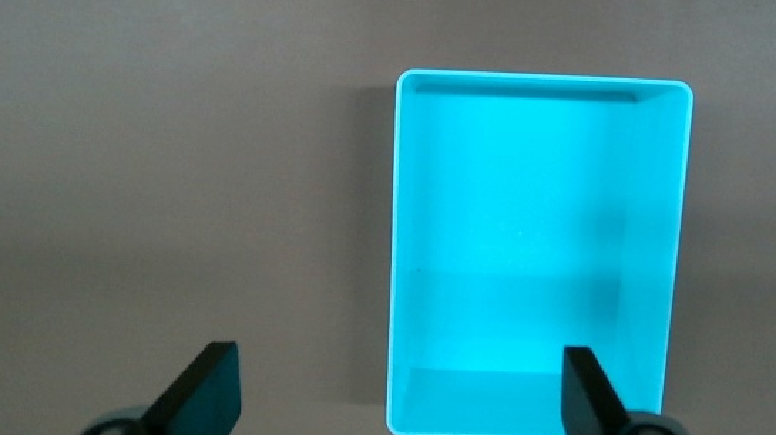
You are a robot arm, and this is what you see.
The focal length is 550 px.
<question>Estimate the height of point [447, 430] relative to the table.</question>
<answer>0.095 m</answer>
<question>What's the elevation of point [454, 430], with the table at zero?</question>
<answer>0.095 m</answer>
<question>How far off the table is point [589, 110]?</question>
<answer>0.000 m</answer>
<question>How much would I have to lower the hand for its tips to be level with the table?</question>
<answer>0.395 m</answer>
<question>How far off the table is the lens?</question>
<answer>0.551 m</answer>
